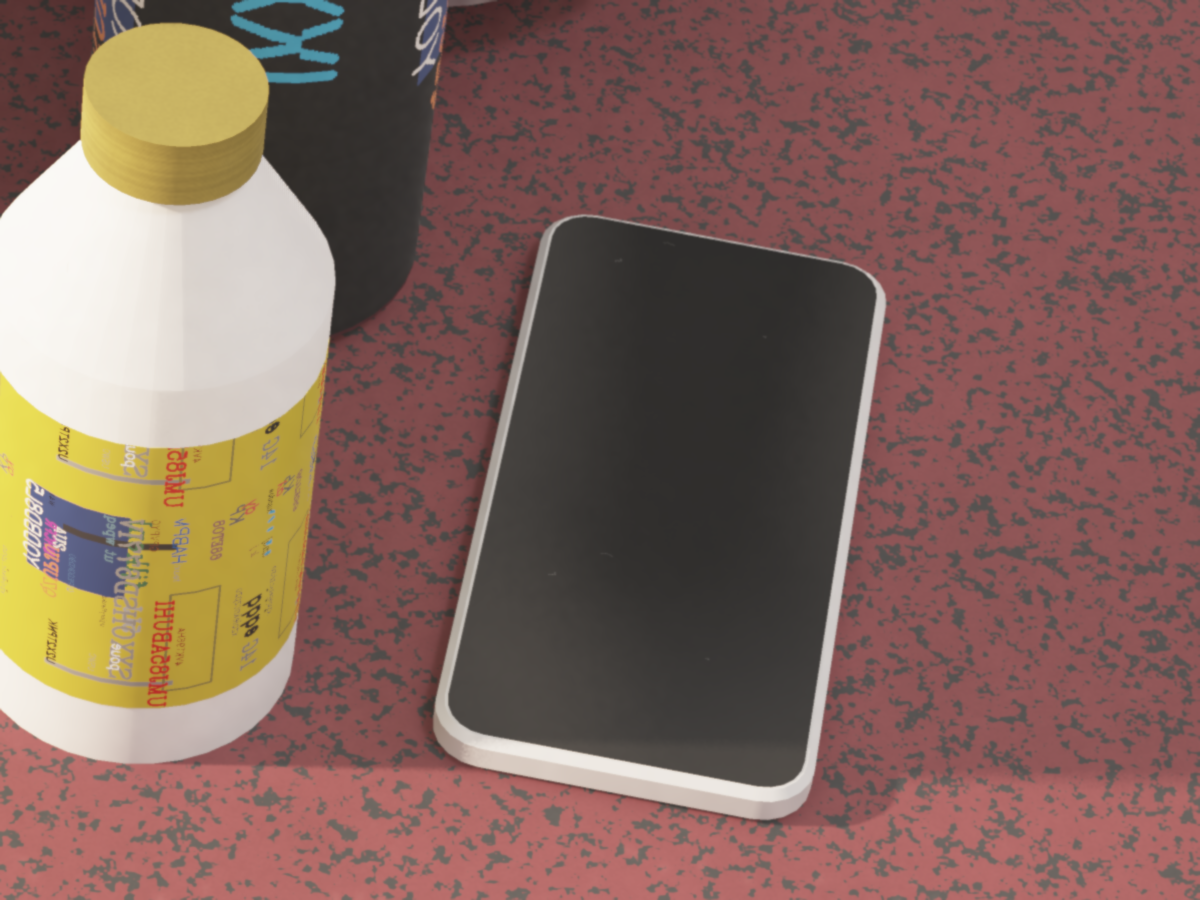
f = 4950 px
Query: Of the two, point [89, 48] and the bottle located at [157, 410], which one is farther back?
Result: point [89, 48]
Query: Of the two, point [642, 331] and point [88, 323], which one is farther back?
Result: point [642, 331]
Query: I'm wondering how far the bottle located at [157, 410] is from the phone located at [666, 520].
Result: 14.1 cm
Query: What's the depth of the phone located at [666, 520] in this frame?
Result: 92.8 cm
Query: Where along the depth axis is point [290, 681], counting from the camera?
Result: 90.0 cm
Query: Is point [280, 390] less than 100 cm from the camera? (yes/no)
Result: yes
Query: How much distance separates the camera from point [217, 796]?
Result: 87.9 cm
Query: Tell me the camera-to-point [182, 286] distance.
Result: 81.1 cm
